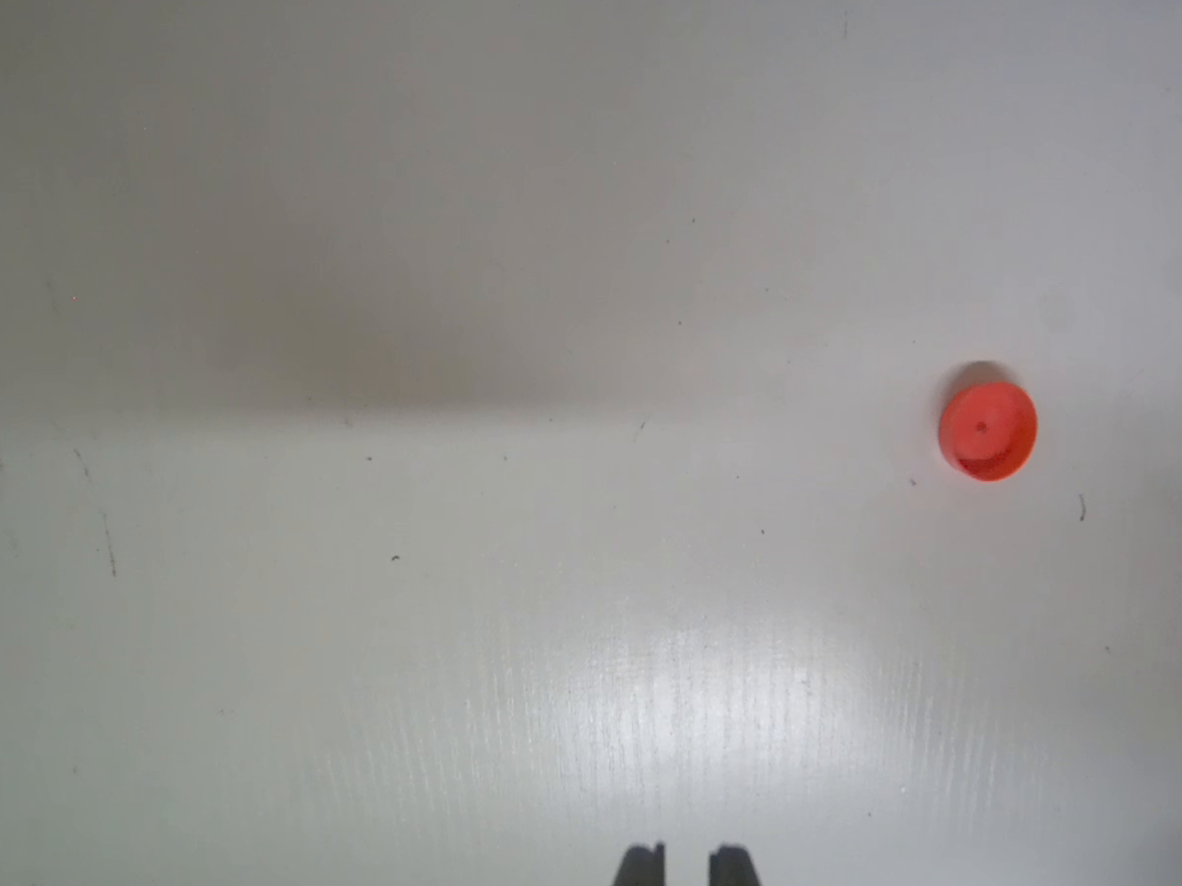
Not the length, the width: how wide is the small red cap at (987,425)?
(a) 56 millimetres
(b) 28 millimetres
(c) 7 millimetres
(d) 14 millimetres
b
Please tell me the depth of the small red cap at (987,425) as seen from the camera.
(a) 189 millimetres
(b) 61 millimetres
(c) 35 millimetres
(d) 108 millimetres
a
